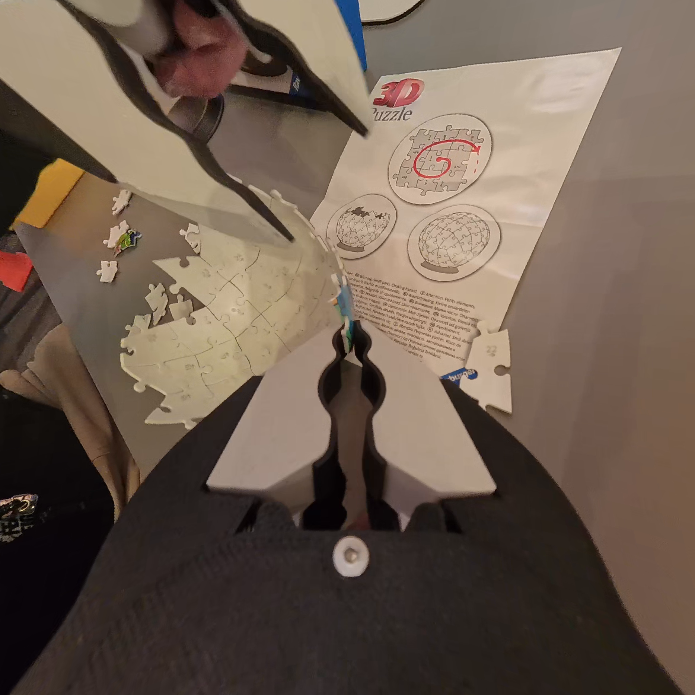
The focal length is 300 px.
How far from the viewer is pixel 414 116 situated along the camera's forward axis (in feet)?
0.684

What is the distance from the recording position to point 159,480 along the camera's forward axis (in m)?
0.065

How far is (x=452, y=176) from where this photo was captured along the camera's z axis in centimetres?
18.6

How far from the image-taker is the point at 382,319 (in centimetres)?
18.4

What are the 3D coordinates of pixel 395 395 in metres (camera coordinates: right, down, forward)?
(0.014, 0.014, 0.088)

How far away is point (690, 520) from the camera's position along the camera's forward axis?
0.108m

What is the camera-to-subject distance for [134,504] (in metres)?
0.061

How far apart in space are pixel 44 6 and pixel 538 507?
0.167 meters

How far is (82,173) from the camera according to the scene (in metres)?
0.449

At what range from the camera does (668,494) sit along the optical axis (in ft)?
0.369

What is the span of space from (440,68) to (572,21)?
75 millimetres

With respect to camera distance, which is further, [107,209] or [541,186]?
[107,209]

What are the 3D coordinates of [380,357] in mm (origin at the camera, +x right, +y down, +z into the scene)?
(12, 3, 105)

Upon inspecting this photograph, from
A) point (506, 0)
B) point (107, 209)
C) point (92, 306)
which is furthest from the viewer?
point (107, 209)

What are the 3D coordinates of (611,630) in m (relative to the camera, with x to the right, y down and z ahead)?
(0.040, 0.043, 0.044)

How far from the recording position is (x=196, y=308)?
0.882 feet

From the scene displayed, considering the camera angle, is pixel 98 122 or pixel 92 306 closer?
pixel 98 122

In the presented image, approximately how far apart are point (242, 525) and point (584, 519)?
139 millimetres

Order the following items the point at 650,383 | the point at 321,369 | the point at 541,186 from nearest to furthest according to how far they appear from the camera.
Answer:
the point at 321,369 → the point at 650,383 → the point at 541,186

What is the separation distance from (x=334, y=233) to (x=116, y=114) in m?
0.140

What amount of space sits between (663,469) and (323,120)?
30.6 centimetres

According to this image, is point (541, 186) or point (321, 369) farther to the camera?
point (541, 186)

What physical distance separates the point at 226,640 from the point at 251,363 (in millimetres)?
160
